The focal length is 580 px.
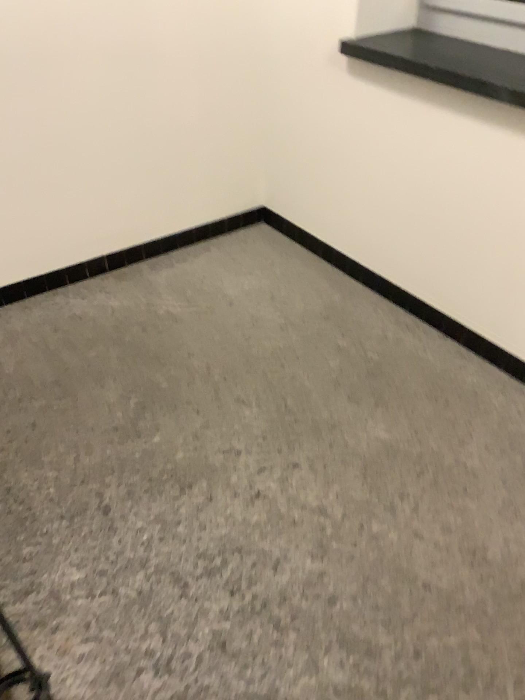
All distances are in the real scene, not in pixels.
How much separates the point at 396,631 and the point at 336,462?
563 mm

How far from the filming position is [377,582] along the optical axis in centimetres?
160

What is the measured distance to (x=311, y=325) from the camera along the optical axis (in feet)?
8.27

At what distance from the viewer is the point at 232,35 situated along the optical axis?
8.66 ft

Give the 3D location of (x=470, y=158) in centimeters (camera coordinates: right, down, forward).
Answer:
(73, -65, 205)

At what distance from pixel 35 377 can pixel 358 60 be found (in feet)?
5.79

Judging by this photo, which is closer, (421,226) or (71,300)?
(421,226)

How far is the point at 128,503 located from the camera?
70.9 inches

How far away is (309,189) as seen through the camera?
9.31ft

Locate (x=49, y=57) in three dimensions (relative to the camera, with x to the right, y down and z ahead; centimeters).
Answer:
(-80, -108, 221)

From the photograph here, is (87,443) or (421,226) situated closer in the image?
(87,443)

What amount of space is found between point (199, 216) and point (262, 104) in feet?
2.08

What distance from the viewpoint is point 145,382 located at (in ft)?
7.30

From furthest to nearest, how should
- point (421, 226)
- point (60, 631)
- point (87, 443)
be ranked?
point (421, 226) > point (87, 443) > point (60, 631)

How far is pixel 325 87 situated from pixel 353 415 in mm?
1412

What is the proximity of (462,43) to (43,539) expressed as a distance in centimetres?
230

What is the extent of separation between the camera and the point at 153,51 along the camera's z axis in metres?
2.44

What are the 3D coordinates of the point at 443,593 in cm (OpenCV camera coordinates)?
(49, 68, 158)

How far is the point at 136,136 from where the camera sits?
102 inches

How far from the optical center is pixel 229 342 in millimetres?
2432

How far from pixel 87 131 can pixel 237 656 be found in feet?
6.73

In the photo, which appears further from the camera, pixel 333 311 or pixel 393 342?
pixel 333 311

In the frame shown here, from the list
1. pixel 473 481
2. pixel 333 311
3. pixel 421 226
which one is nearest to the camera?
pixel 473 481
